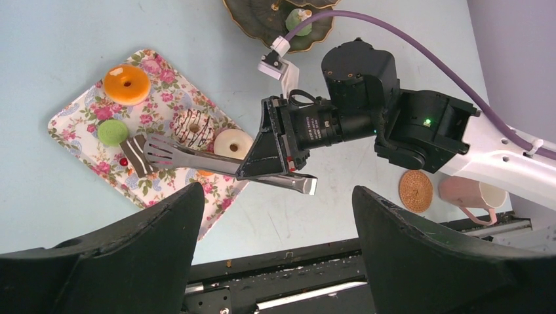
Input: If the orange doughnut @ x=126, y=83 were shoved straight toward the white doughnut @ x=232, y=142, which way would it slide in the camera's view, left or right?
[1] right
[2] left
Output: [1]
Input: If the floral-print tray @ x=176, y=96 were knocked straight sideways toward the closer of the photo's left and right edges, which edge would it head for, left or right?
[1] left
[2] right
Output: [1]
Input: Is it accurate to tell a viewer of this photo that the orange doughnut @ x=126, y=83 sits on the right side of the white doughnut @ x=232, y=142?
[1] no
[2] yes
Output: [1]
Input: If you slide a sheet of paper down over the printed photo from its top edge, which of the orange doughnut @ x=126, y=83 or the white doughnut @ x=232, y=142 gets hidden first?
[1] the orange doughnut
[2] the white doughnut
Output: [1]
